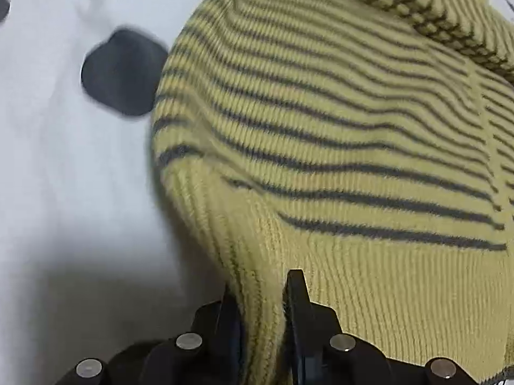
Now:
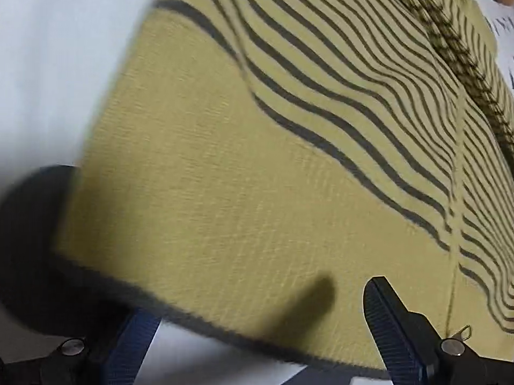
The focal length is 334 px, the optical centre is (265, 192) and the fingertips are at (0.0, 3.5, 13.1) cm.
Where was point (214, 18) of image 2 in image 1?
[204, 154]
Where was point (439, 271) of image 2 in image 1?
[500, 276]
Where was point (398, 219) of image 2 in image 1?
[443, 251]
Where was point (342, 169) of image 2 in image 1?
[367, 240]
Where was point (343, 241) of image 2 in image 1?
[391, 306]
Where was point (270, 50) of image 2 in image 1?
[265, 155]
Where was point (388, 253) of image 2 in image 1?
[440, 292]
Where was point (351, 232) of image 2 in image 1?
[397, 293]
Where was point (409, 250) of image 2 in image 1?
[463, 276]
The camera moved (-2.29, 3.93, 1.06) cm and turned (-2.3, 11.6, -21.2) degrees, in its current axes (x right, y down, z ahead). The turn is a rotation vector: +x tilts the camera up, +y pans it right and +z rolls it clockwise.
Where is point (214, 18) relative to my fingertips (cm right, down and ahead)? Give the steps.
Match in image 1: (204, 154)
Lens distortion: too large to triangulate
Estimated depth: about 11.8 cm
Right of the camera: about -2.0 cm
Down from the camera: about -6.9 cm
From the fingertips = (right, down, depth) - fingertips = (-2.0, -6.9, 11.8) - (0.0, 3.5, 13.1) = (-2.0, -10.4, -1.3) cm
Between the fingers? no
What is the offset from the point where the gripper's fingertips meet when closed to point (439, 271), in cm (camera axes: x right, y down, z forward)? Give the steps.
Match in image 1: (500, 276)
Lens distortion: too large to triangulate
Estimated depth: about 18.2 cm
Right of the camera: about 10.8 cm
Down from the camera: about 4.9 cm
From the fingertips = (right, down, depth) - fingertips = (10.8, 4.9, 18.2) - (0.0, 3.5, 13.1) = (10.8, 1.4, 5.1) cm
Between the fingers? no
